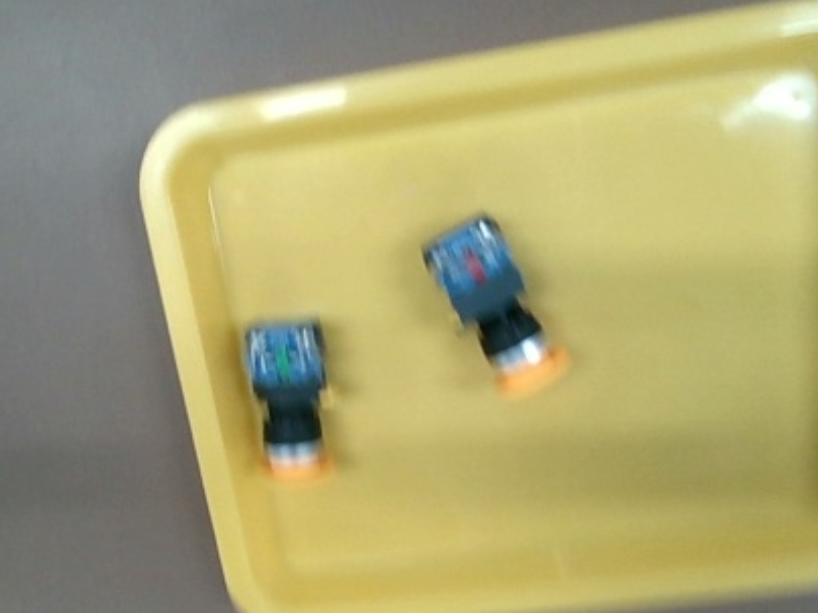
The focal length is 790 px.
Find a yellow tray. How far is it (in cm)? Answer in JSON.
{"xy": [699, 181], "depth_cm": 36.1}
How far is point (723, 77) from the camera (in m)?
0.35
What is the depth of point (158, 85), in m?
0.37
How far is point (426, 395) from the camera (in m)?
0.40
